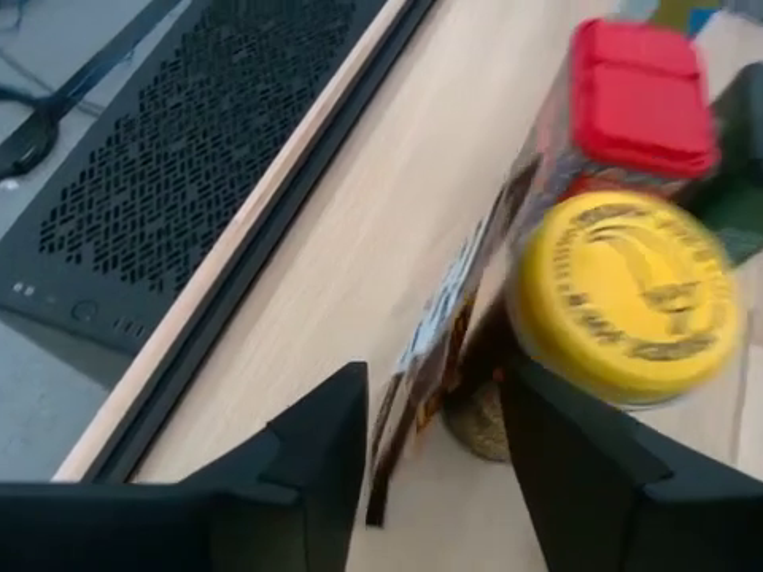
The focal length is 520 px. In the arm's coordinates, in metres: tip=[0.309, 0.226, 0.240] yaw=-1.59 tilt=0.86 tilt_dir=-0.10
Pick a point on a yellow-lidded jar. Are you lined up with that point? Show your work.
Yellow-lidded jar: pixel (615, 309)
Spot straight below the gripper: (399, 467)
Offset right in the picture ≈ 0.033 m
Offset up in the picture ≈ 0.011 m
Picture right, in the arm's axes = (cos(yaw), sin(yaw)) = (cos(-1.59), sin(-1.59)) = (-0.019, -1.000)
Picture up, in the arm's axes = (-sin(yaw), cos(yaw)) = (1.000, -0.019)
Move = offset right × picture right + offset up × picture up = 0.033 × (-0.019, -1.000) + 0.011 × (1.000, -0.019) = (0.010, -0.033) m
Target = tip + move = (0.309, 0.226) + (0.010, -0.033) = (0.319, 0.193) m
Length of the move = √(0.010² + (-0.033)²) = 0.034 m
Lined up (within 0.02 m)? 0.034 ≥ 0.02, so no
